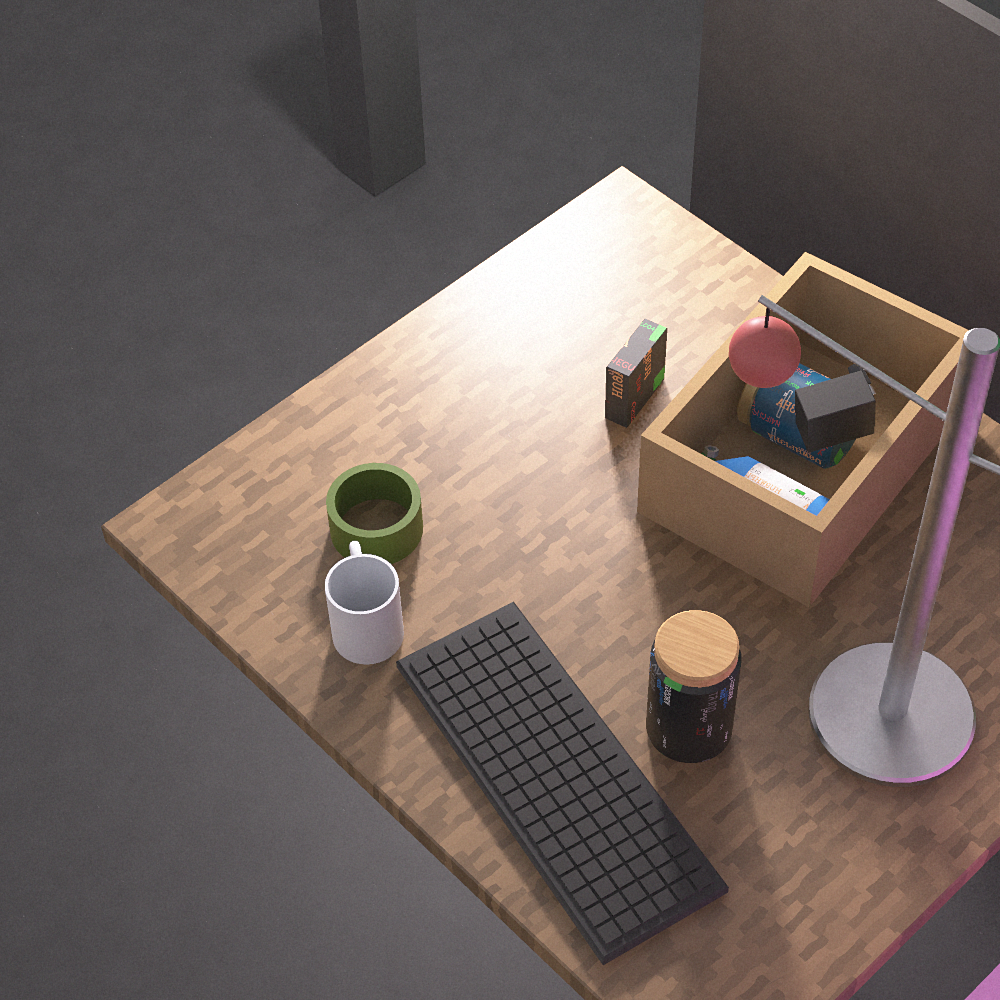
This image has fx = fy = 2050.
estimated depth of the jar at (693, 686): 1.77 m
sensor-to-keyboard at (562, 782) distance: 1.84 m
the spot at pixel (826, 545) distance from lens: 1.92 m
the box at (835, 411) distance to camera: 1.95 m
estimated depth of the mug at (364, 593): 1.97 m
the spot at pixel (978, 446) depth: 2.09 m
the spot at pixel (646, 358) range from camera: 2.08 m
